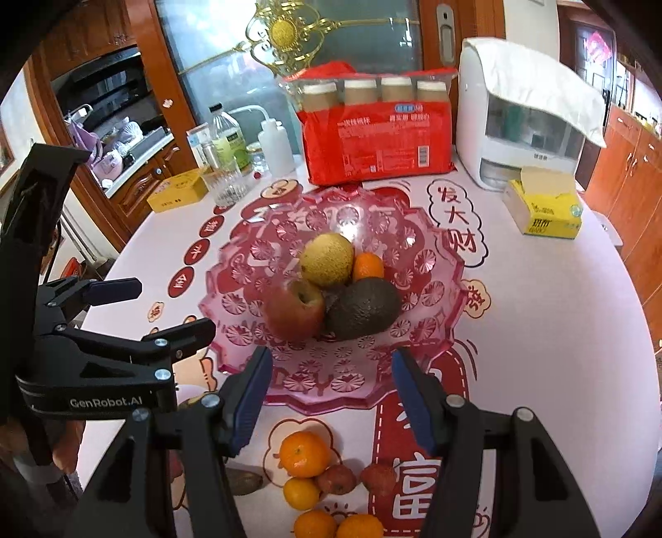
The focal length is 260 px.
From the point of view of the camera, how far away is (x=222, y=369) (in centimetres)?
19.8

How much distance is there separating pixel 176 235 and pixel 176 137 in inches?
13.75

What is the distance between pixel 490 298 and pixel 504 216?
188 mm

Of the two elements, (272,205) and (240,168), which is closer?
(272,205)

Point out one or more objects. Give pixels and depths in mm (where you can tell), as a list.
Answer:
- yellow tissue box (546, 207)
- bench (538, 331): 233 mm
- avocado (362, 308): 234 mm
- apple (294, 311): 238 mm
- pink dish (430, 327): 213 mm
- yellow pear (327, 259): 260 mm

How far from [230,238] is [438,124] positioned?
0.427 m

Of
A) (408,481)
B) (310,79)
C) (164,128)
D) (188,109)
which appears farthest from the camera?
(164,128)

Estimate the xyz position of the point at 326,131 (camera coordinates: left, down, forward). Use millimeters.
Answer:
(10, -255, 366)

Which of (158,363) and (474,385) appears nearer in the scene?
(158,363)

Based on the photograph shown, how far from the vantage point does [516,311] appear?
255 mm

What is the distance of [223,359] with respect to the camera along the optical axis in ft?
0.665

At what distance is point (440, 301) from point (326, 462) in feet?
0.595

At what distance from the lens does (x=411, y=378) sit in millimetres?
91

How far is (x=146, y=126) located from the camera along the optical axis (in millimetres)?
1290

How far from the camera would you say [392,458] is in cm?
19.3

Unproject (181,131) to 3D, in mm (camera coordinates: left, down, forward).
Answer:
(427, -435, 527)

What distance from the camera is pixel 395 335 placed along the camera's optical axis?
0.801ft

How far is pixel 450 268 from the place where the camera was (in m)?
0.233
